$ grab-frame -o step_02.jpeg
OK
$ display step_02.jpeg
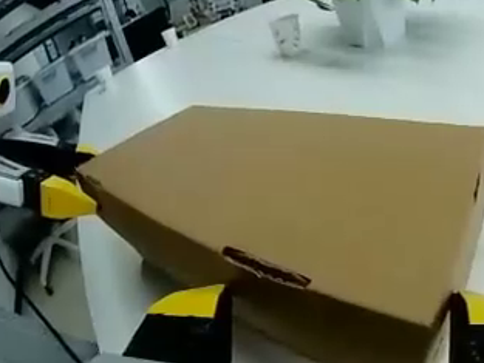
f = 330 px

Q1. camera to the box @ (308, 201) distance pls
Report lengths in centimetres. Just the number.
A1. 13.5

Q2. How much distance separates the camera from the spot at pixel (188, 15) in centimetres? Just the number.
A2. 488.1

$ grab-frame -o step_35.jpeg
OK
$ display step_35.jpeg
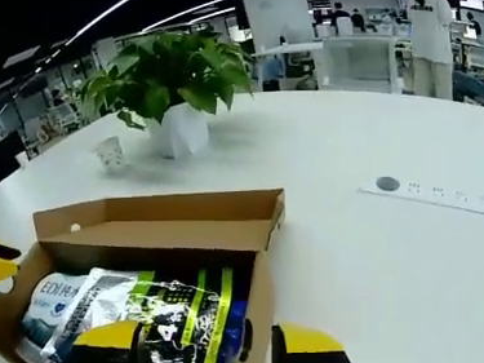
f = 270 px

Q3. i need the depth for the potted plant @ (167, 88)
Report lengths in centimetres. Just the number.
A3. 51.5

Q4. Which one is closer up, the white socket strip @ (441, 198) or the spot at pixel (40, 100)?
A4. white socket strip @ (441, 198)

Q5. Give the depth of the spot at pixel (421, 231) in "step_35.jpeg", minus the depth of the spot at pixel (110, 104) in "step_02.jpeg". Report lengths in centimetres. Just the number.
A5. -64.8

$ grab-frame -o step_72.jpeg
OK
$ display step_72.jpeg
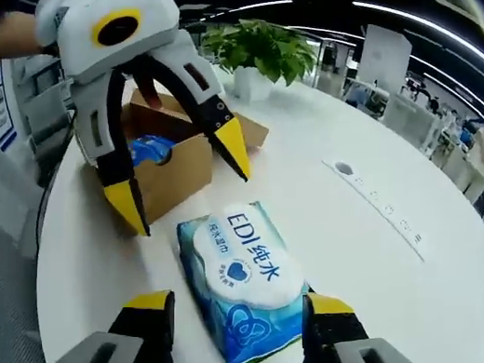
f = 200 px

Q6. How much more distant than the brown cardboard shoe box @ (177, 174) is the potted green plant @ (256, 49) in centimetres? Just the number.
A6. 27.4

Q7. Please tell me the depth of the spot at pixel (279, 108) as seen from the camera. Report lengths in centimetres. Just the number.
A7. 63.1

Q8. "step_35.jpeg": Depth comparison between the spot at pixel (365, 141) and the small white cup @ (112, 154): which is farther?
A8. small white cup @ (112, 154)

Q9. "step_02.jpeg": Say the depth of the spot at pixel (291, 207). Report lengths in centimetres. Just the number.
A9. 13.6

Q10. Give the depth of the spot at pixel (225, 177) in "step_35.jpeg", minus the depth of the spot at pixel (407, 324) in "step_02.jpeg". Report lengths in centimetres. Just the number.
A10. 42.9

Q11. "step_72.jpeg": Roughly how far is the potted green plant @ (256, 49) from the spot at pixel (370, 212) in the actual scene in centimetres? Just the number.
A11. 55.0

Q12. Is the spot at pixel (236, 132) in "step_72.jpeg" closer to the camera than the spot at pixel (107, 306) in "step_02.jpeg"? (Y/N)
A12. Y

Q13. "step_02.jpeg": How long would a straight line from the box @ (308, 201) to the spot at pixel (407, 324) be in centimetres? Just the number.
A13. 6.9

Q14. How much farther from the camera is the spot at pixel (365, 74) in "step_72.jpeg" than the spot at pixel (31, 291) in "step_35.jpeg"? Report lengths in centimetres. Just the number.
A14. 362.9

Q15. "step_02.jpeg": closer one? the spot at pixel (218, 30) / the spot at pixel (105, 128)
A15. spot at pixel (105, 128)

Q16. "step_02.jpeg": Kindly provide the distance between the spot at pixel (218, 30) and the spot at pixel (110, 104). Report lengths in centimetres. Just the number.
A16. 63.1

